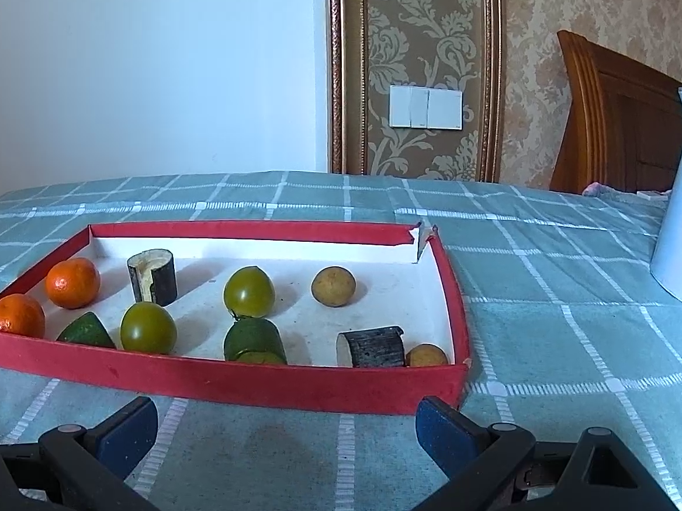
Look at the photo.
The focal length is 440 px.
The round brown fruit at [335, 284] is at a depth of 0.296 meters.
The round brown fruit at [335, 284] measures 0.029 meters across.
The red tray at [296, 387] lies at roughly 0.209 meters from the camera.
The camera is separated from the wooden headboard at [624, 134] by 0.839 meters.
